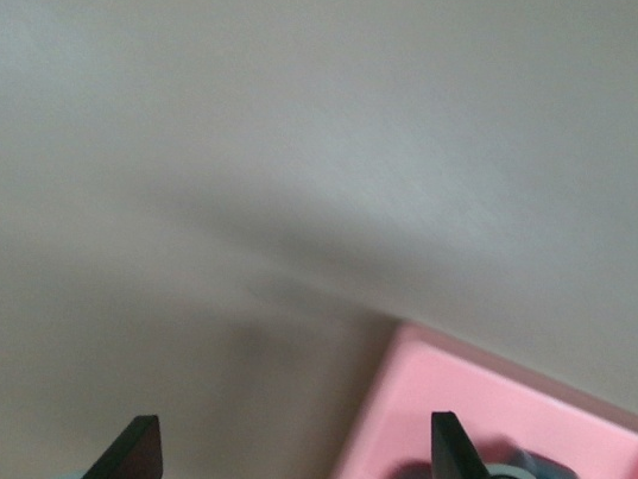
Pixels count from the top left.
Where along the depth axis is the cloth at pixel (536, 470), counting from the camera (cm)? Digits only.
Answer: 37.0
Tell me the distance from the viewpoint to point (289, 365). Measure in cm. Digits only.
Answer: 40.2
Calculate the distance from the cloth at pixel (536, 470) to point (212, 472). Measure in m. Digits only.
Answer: 0.284
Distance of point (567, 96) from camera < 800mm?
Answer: Yep.
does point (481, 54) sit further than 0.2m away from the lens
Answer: Yep.
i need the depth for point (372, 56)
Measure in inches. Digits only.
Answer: 14.8
